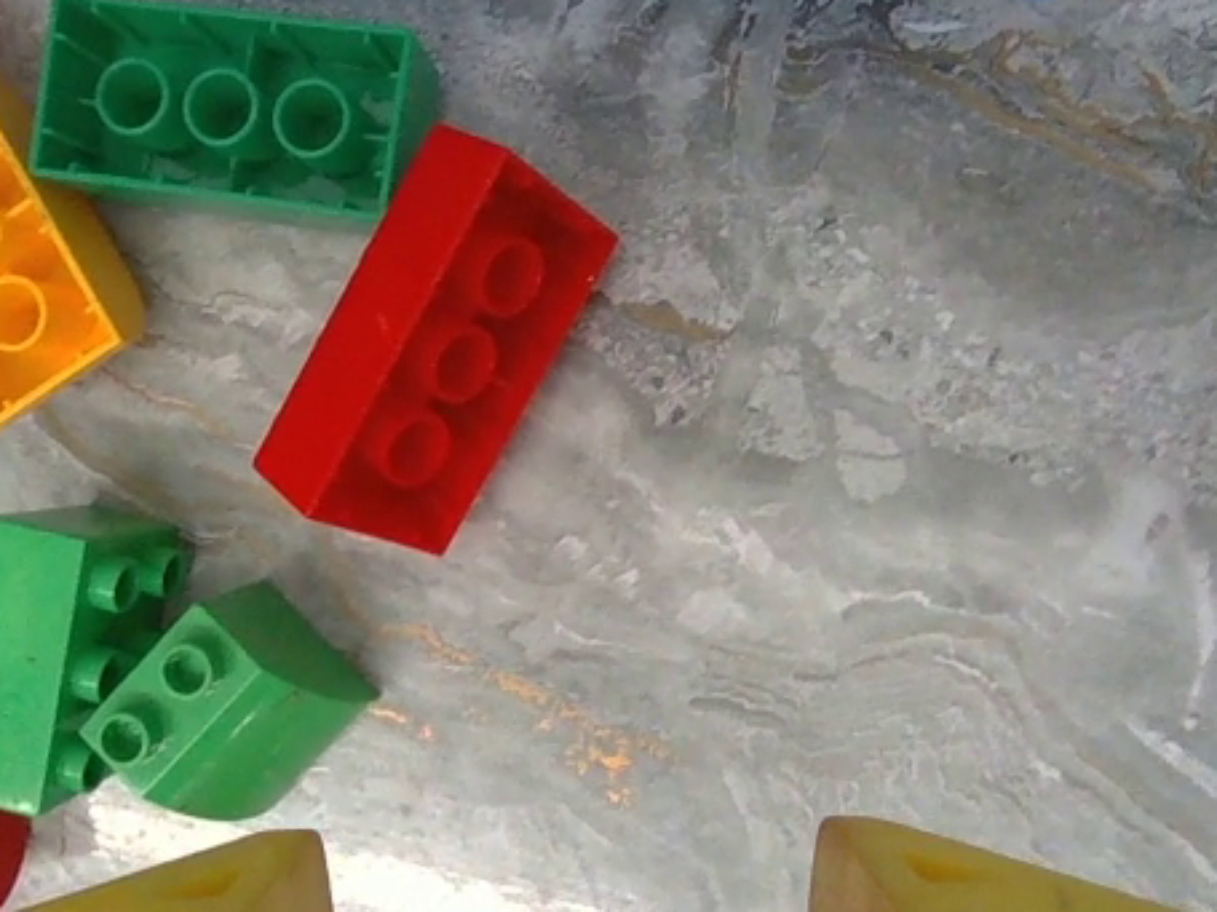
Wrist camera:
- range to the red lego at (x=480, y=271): 16.3 centimeters
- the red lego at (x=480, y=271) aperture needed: 3.6 centimeters
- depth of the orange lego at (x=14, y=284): 18.3 centimeters
